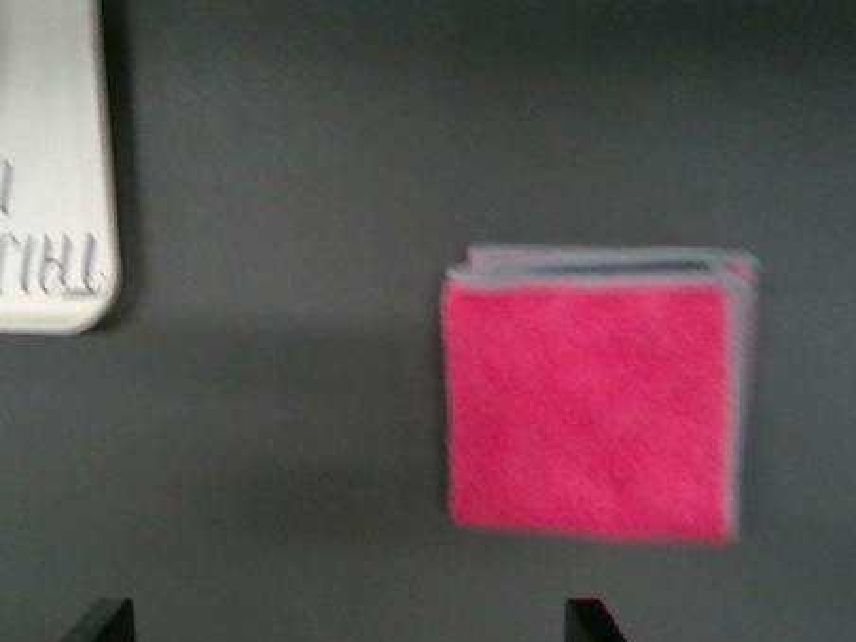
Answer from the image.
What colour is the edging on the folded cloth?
Grey
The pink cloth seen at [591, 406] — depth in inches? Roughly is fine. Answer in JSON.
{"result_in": 12}
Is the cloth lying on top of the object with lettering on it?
No, they're apart.
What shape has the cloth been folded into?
It is folded into a roughly square shape.
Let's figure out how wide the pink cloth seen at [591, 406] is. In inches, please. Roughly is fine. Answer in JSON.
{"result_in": 5}
